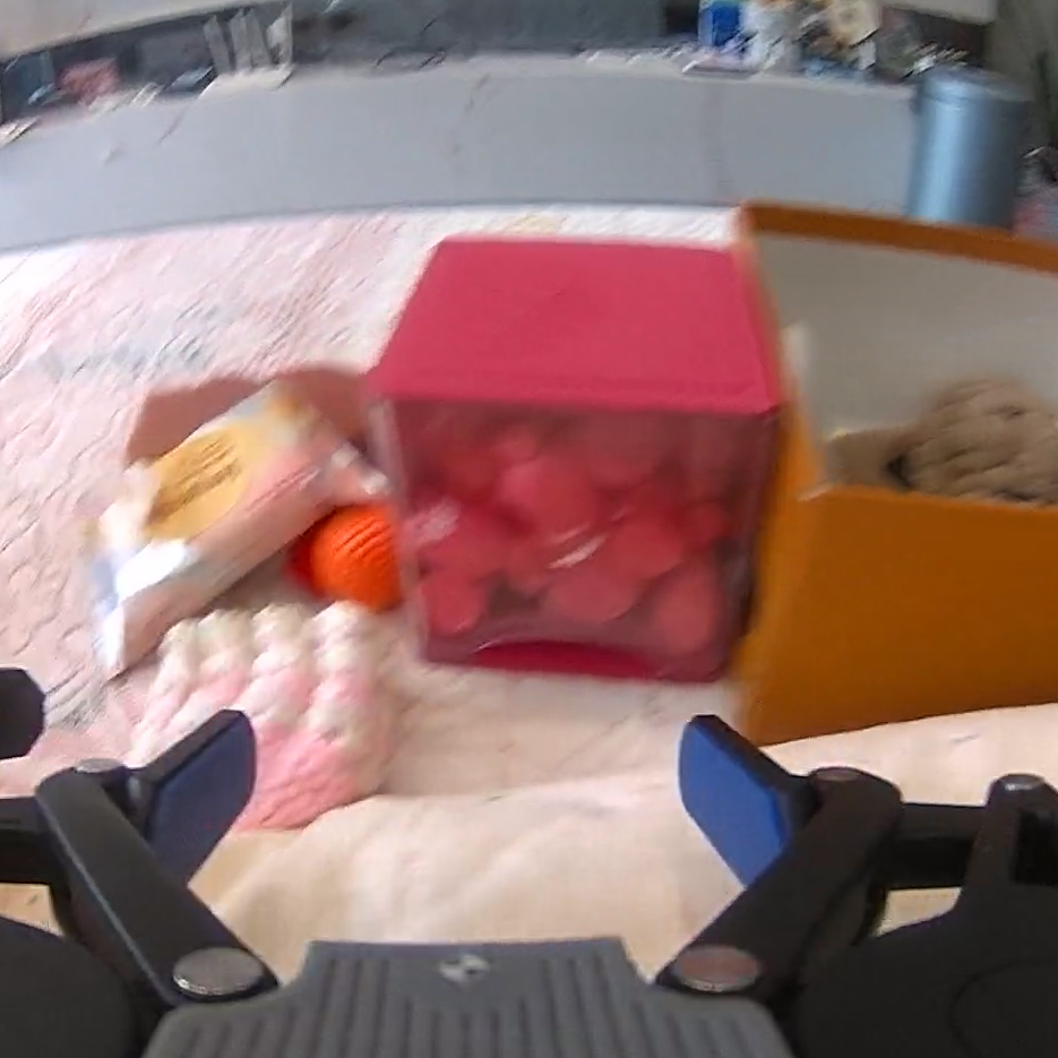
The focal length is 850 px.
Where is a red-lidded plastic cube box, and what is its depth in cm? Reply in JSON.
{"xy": [574, 419], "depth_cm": 22.7}
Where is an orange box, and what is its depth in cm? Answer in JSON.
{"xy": [894, 608], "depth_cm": 20.0}
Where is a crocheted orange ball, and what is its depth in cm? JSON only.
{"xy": [354, 545], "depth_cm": 29.6}
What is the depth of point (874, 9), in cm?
149.1
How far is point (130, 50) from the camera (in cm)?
175.3
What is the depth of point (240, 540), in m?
0.297
